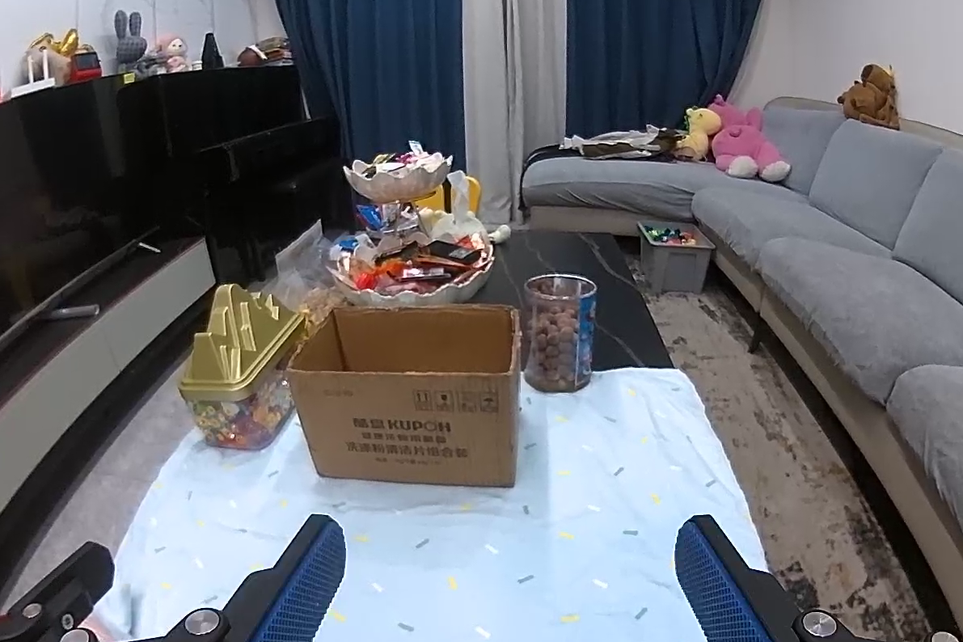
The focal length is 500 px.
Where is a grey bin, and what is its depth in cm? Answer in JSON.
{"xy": [671, 267], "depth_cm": 186.0}
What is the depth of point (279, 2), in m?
2.117
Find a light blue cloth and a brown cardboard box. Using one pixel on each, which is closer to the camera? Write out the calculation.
Light blue cloth: pixel (523, 628), depth: about 39.3 cm
Brown cardboard box: pixel (402, 394), depth: about 47.2 cm
Comparison: 39.3 < 47.2
Closer to the camera: light blue cloth
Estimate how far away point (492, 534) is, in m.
0.485
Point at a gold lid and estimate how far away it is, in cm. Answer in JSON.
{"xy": [249, 332], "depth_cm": 58.3}
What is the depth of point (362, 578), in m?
0.436
